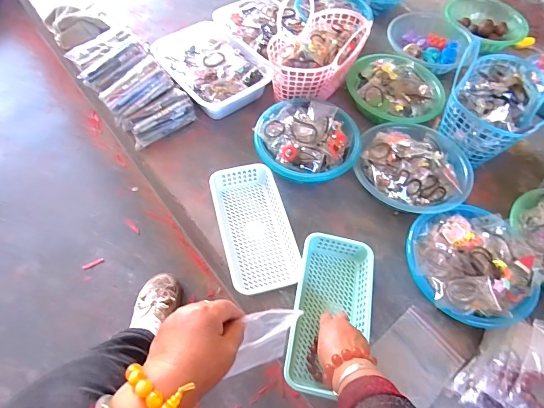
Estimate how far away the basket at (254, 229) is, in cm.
68.7
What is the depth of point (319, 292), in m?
0.582
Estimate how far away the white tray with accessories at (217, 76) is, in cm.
88.7
